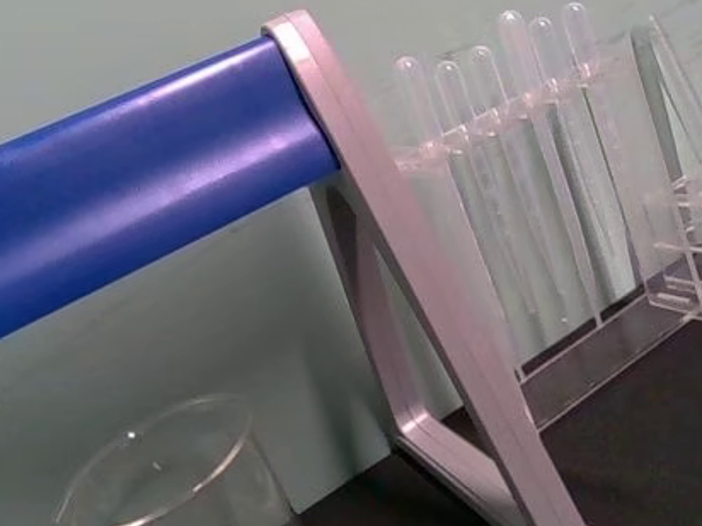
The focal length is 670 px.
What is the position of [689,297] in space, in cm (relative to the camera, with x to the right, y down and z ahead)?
(25.6, 2.6, 51.0)

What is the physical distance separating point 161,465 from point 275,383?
109 mm

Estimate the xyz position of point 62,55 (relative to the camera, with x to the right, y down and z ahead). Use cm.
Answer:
(-17.4, -12.5, 39.4)

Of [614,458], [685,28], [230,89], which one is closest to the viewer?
[230,89]

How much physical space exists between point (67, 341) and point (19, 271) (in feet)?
0.544

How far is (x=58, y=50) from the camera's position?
39.3 cm

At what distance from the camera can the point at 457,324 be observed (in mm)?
329

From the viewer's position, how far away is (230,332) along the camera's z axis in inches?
17.67

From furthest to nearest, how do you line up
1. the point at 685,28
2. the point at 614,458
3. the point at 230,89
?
1. the point at 685,28
2. the point at 614,458
3. the point at 230,89

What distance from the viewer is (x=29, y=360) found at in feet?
1.322

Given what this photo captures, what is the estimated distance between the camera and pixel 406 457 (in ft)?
1.547

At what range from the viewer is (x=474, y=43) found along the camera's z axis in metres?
0.495

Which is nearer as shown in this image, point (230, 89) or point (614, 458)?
point (230, 89)

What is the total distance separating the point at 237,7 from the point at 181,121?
0.183 metres

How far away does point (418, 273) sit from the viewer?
32.0cm

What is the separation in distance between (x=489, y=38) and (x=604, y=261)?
199 mm

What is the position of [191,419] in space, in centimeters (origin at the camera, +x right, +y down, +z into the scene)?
(-8.9, 8.7, 38.3)

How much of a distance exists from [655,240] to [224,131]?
39.2 cm

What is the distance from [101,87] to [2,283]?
0.626 feet

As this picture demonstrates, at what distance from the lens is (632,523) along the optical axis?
36.7 centimetres

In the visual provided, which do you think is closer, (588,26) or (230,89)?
(230,89)

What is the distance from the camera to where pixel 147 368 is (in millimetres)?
433
